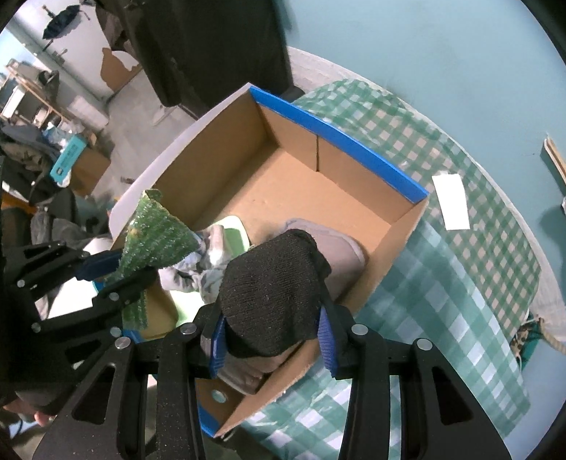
How much distance separates the camera from the spot at (x=207, y=44)?
A. 102.0cm
B. 52.6cm
Answer: B
Could you estimate how far the spot at (x=167, y=238) is from the camera?
A. 14.5cm
B. 29.4cm
Answer: A
Estimate depth: the spot at (x=357, y=246).
A. 16.5cm
B. 33.6cm
C. 23.5cm
Answer: C
The spot at (x=143, y=269) or the spot at (x=161, y=331), farther from camera?
A. the spot at (x=161, y=331)
B. the spot at (x=143, y=269)
Answer: A
Find the depth of the spot at (x=397, y=213).
A. 48.1cm
B. 22.8cm
Answer: B
Is the spot at (x=161, y=67) less than 100cm away from where the picture was taken?
A. Yes
B. No
Answer: A
